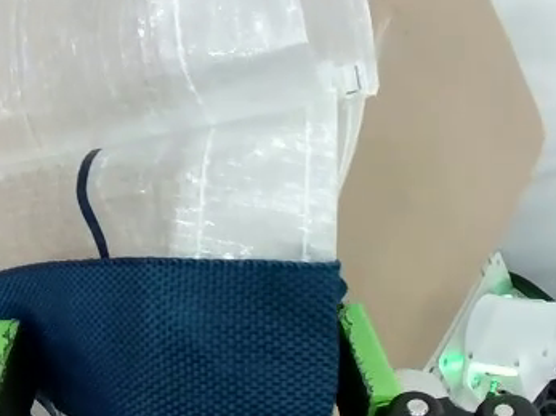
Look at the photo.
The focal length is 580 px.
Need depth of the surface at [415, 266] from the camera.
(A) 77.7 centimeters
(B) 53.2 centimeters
(B)
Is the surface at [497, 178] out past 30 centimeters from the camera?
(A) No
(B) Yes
(B)
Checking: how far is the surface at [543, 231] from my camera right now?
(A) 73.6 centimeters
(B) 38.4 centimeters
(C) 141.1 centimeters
(C)
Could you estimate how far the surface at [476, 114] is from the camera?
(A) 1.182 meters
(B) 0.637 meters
(B)
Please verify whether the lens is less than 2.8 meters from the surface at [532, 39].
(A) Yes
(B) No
(A)
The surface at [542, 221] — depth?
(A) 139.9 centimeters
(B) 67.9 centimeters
(A)
